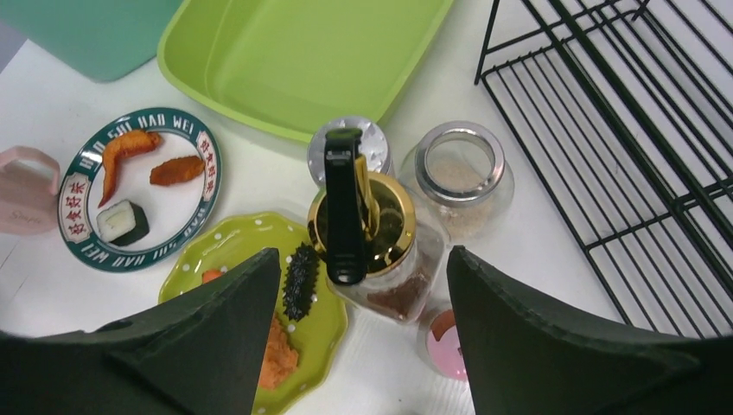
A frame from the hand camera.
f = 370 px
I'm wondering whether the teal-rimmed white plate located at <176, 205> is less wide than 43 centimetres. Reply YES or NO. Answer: YES
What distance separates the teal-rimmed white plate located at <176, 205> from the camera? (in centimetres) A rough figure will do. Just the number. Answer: 42
